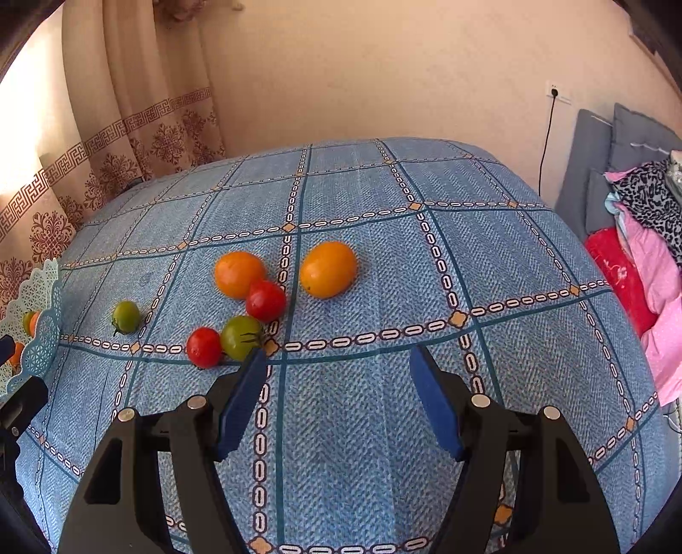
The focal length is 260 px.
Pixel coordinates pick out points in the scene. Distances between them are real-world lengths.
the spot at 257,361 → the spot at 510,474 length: 6 inches
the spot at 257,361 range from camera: 4 inches
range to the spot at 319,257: 7 inches
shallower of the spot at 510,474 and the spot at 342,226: The spot at 510,474
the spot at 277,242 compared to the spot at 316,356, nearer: The spot at 316,356
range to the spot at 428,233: 9 inches
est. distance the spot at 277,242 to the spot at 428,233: 5 inches
